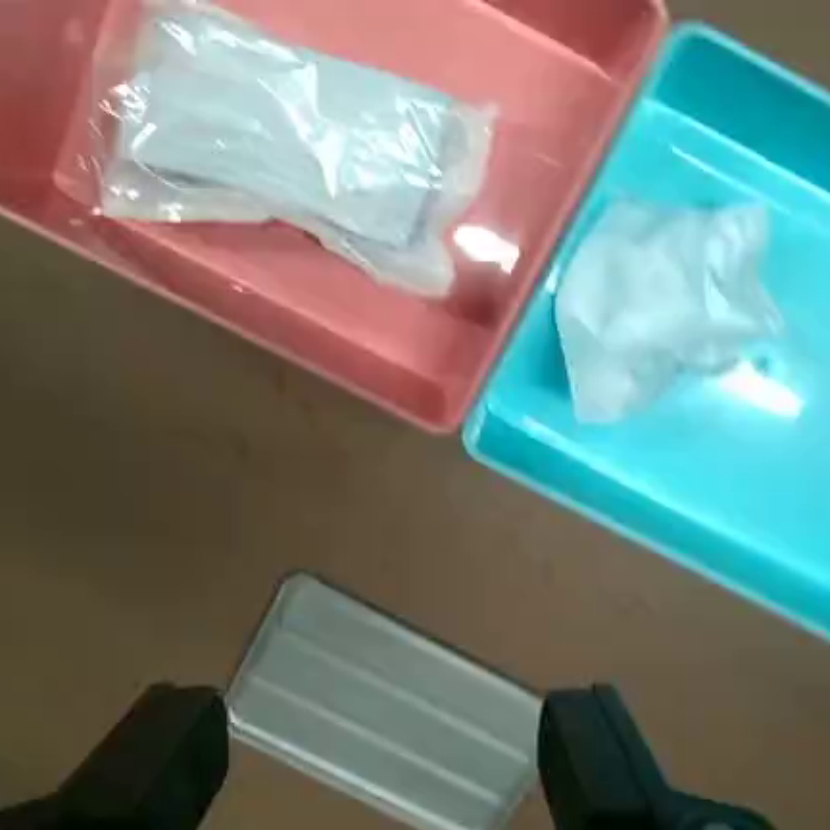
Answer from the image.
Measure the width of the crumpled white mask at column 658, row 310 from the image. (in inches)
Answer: 4.7 in.
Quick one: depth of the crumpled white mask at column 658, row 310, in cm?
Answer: 42.1 cm.
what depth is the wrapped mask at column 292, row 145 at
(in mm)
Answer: 450 mm.
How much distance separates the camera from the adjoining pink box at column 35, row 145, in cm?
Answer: 43.4 cm.
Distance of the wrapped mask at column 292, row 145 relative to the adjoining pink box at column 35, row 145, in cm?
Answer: 15.0 cm.
